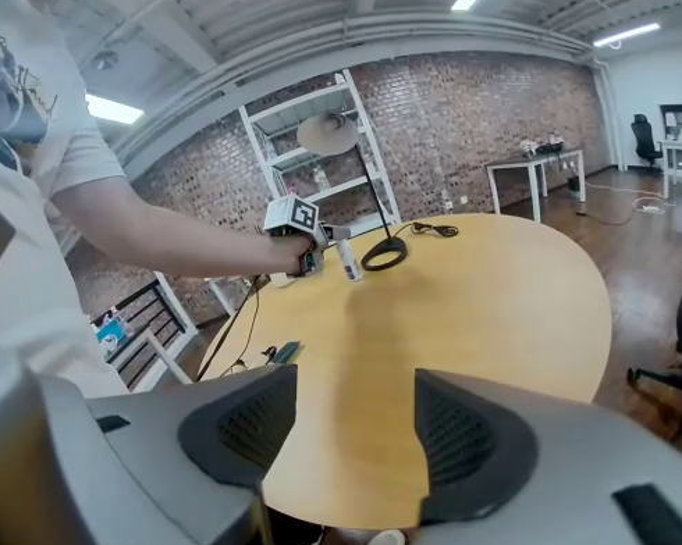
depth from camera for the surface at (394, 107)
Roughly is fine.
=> 2.0 metres
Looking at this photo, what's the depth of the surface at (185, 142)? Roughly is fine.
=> 2.1 metres
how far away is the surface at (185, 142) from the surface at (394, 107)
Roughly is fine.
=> 2.6 metres
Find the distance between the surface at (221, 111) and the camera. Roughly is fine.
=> 2.0 metres
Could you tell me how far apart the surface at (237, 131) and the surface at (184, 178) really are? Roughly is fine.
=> 0.9 metres
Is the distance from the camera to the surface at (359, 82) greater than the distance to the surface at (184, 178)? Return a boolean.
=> False
